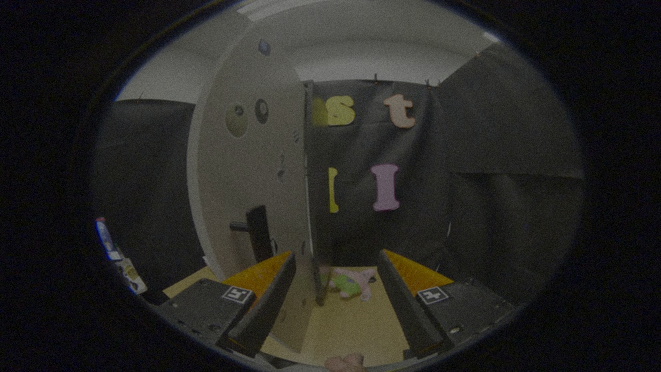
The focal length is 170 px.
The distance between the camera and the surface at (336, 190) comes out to 1.020 meters.
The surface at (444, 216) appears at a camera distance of 0.927 meters.
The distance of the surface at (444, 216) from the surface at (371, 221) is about 0.497 meters.
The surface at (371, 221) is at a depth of 1.020 meters.
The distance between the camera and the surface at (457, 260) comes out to 0.789 meters.
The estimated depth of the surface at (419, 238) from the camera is 0.989 meters.
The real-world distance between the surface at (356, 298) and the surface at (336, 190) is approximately 0.699 meters.
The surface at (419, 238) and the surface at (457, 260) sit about 0.332 meters from each other.
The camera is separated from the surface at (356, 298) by 0.609 meters.
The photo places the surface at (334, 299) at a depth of 0.615 meters.
